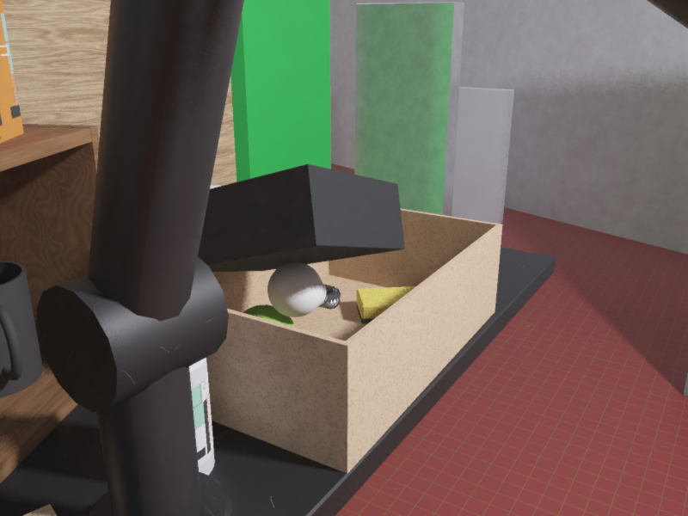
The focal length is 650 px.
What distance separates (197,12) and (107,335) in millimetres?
173

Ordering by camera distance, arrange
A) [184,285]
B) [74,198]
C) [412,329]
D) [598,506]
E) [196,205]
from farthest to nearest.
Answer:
[598,506]
[74,198]
[412,329]
[184,285]
[196,205]

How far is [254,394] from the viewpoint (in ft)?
1.884

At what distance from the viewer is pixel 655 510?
1.576m

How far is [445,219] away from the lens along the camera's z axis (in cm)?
84.1

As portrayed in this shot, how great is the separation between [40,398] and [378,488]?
3.879 ft

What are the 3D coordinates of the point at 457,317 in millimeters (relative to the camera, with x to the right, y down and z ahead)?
(126, 67, 720)

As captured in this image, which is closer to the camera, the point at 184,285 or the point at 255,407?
the point at 184,285

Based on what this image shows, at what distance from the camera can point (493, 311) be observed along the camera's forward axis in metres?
0.843

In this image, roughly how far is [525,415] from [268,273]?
137.4 cm

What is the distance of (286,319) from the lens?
680 millimetres

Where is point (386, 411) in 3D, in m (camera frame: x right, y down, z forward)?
(0.039, 0.141, 0.593)

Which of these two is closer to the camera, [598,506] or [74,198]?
[74,198]

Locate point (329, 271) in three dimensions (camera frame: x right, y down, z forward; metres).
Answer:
(-0.021, 0.020, 0.964)

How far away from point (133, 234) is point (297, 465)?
29.6 cm

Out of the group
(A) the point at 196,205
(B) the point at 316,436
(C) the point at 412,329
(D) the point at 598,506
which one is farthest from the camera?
(D) the point at 598,506

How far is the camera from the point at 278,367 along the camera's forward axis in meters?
0.549

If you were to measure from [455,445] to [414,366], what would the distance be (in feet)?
4.209

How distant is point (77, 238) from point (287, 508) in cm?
36.6

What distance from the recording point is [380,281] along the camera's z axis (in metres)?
0.923

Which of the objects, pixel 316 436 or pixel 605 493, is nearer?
pixel 316 436

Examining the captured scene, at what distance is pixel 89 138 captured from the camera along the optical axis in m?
0.636

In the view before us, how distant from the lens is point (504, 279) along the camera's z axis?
95.9cm
